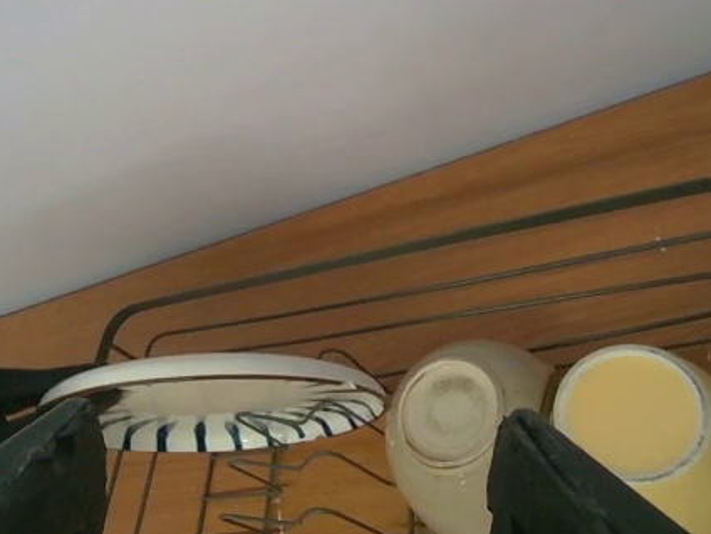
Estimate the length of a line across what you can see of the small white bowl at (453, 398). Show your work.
Physical size ~ 10.1 cm
Edge pixels: (426, 523), (487, 341)
Size in pixels = sqrt((487 - 426)**2 + (523 - 341)**2) = 192 px
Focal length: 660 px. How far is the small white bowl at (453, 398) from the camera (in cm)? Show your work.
Depth = focal length * physical size / size in pixels = 660 * 10.1 / 192 = 34.7 cm
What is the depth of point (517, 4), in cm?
44.5
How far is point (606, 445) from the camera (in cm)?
25.4
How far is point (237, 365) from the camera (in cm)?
30.0
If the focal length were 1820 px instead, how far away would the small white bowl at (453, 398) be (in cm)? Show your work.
Depth = focal length * physical size / size in pixels = 1820 * 10.1 / 192 = 95.7 cm
